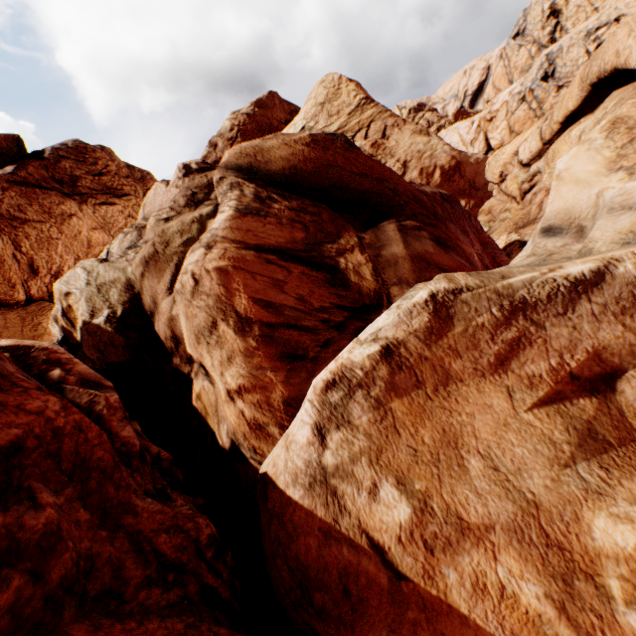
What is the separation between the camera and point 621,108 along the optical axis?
17.3 feet

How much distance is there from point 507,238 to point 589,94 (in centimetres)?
755

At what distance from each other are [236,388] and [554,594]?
197 inches

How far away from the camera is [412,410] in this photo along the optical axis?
3785 mm

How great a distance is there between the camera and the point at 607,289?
10.6 ft

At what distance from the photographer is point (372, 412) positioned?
3816 mm

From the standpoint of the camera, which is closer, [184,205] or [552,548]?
[552,548]

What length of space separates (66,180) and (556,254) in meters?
35.8

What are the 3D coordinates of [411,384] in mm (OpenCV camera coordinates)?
(1147, 807, 3883)

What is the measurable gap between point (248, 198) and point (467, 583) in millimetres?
8901

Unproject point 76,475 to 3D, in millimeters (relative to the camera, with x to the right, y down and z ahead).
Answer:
(-2742, 1785, 3604)

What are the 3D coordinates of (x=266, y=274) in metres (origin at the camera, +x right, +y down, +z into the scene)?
(-1.12, -0.94, 6.94)

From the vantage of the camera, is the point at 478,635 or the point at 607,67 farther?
the point at 607,67

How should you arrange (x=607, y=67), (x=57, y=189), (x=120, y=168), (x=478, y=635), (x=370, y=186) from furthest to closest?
(x=120, y=168) → (x=57, y=189) → (x=607, y=67) → (x=370, y=186) → (x=478, y=635)

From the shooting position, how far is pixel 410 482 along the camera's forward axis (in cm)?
344

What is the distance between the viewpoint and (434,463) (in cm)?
353

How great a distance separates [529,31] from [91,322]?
110 meters

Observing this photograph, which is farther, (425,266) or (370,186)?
(370,186)

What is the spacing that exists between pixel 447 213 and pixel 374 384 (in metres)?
11.2

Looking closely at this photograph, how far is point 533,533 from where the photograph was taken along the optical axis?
123 inches

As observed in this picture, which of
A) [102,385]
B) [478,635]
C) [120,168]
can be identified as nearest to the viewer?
[478,635]

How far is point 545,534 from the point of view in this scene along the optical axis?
311 cm

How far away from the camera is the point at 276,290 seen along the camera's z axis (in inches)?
269
